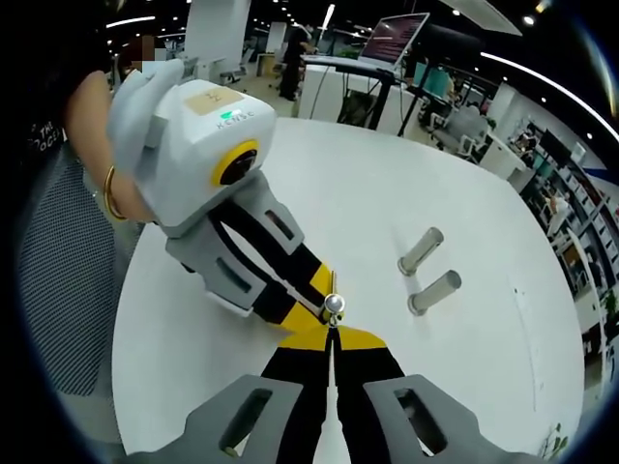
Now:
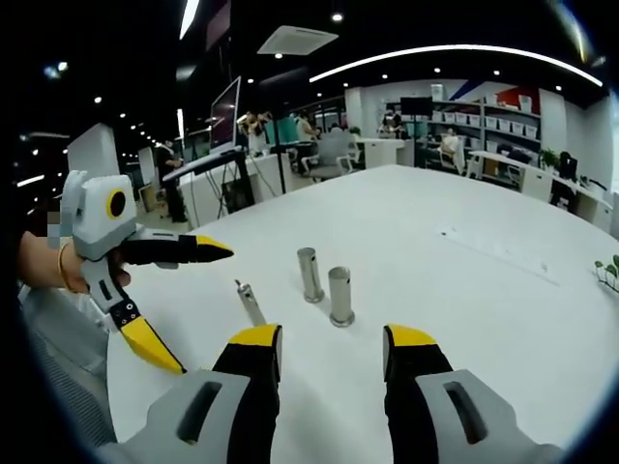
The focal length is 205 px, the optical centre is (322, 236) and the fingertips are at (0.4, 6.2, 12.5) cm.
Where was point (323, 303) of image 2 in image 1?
[410, 279]
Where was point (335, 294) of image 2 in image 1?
[433, 289]
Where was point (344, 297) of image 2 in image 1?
[437, 297]
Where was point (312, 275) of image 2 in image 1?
[424, 254]
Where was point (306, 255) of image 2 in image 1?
[433, 238]
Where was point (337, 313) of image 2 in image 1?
[418, 300]
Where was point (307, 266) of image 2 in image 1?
[427, 245]
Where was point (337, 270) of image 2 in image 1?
[452, 274]
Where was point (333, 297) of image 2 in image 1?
[429, 289]
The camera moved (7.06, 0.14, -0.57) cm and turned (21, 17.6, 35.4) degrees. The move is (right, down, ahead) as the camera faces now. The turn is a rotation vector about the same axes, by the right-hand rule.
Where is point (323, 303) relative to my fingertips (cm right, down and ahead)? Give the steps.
Same point in image 1: (410, 279)
Lens distortion: too large to triangulate
Estimated depth: about 22.8 cm
Right of the camera: about 0.1 cm
Down from the camera: about 7.7 cm
From the fingertips = (right, down, depth) - fingertips = (0.1, 7.7, 22.8) - (0.4, 6.2, 12.5) = (-0.3, 1.5, 10.3) cm
Between the fingers? no
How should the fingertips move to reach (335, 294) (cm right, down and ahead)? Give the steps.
Same point in image 1: (433, 289)
Lens distortion: too large to triangulate
Estimated depth: about 17.9 cm
Right of the camera = (x - centre x) * depth / focal length = (335 - 322) * 17.9 / 205 = 1.1 cm
Down from the camera = (y - centre y) * depth / focal length = (294 - 236) * 17.9 / 205 = 5.1 cm
From the fingertips = (right, down, depth) - fingertips = (1.1, 5.1, 17.9) - (0.4, 6.2, 12.5) = (0.7, -1.1, 5.4) cm
Between the fingers? no
